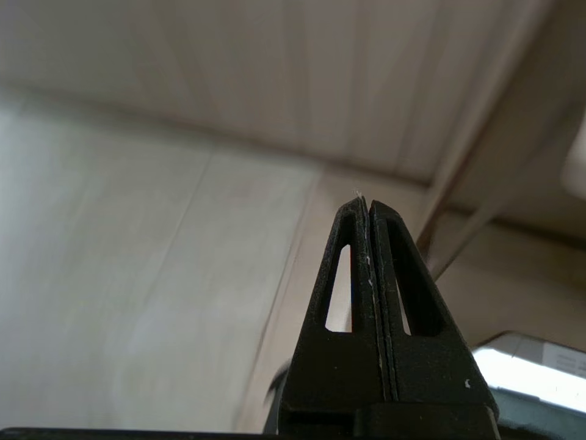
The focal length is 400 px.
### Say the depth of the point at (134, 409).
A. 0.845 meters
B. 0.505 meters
A.

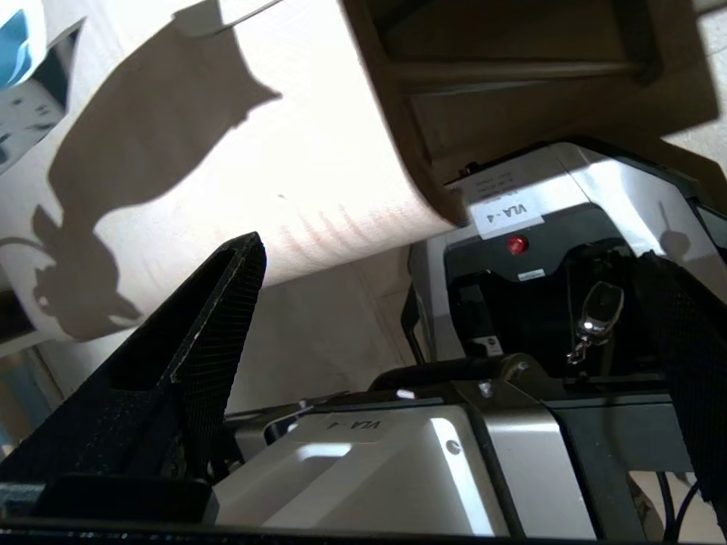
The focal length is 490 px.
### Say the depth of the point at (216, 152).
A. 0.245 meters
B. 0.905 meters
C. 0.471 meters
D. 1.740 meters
A.

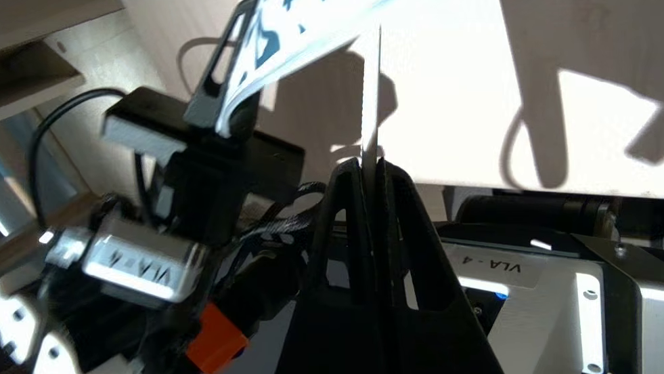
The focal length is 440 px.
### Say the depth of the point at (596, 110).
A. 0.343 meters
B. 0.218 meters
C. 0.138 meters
B.

